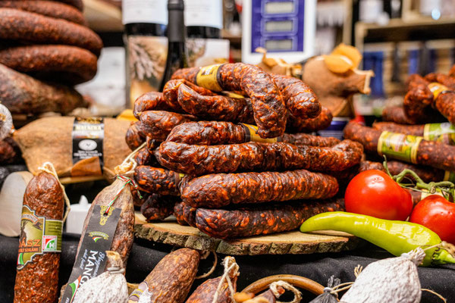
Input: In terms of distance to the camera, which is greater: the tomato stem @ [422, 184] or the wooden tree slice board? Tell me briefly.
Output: The tomato stem, by depth.
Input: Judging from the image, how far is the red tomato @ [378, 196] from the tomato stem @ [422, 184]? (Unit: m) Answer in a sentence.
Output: It comes to 0.080 m.
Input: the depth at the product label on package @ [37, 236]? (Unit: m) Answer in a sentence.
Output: It's roughly 0.654 m from the lens.
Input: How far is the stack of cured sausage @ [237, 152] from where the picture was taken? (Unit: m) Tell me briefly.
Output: Somewhere near 0.625 m.
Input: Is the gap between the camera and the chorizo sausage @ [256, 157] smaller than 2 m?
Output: yes
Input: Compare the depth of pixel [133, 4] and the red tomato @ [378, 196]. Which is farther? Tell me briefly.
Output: Probably pixel [133, 4].
